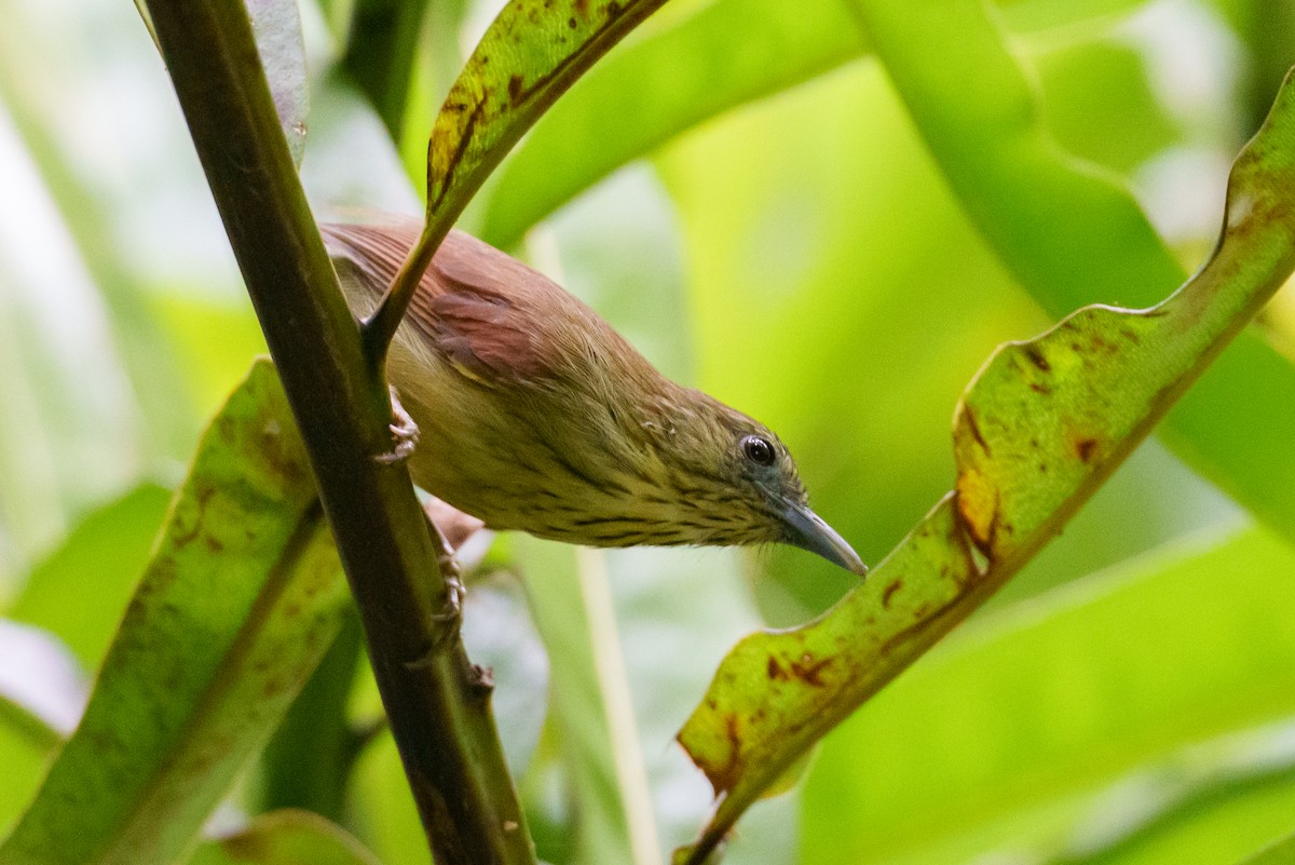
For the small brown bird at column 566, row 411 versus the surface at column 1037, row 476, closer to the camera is the surface at column 1037, row 476.
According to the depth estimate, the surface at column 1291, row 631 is 33.7 centimetres from the camera.
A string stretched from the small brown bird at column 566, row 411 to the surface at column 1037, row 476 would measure 8.4 centimetres.
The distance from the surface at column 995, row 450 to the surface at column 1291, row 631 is 9.8 centimetres.
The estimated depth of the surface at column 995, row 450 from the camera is 26.5 centimetres.
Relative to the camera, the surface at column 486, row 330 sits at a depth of 32.0 centimetres.
